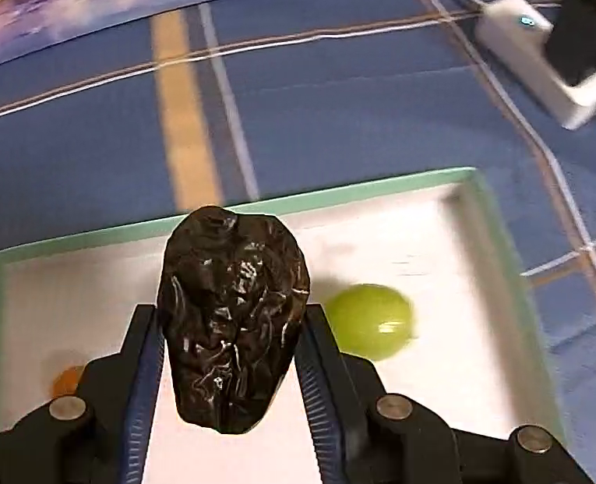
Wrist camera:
Of the spot at pixel x=534, y=275 and the spot at pixel x=499, y=431, the one farther from the camera is the spot at pixel x=534, y=275.
In the comparison between the spot at pixel x=484, y=125 and the spot at pixel x=84, y=425, the closer to the camera is the spot at pixel x=84, y=425.
The vector from the spot at pixel x=333, y=277 to the spot at pixel x=35, y=199 has a length of 0.199 metres.
